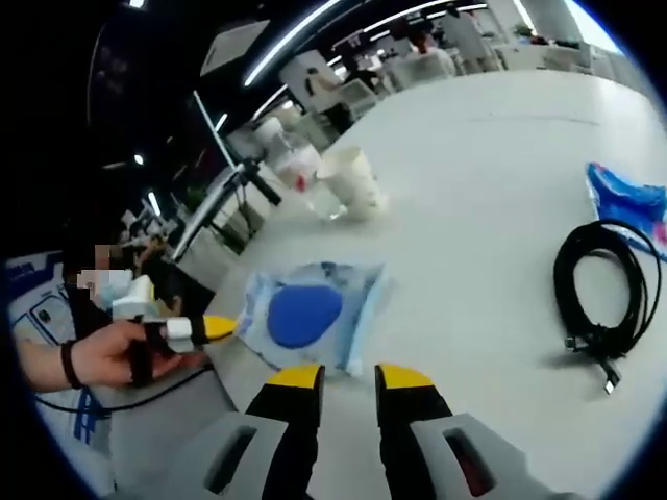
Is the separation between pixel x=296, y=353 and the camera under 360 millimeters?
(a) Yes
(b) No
a
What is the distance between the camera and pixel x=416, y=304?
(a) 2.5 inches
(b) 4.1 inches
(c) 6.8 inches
c
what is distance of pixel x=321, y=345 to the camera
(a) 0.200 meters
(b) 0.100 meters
a
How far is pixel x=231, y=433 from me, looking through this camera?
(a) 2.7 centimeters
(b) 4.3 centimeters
b
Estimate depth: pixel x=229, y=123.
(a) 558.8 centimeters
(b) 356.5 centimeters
b
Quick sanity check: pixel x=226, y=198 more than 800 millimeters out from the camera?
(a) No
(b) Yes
a
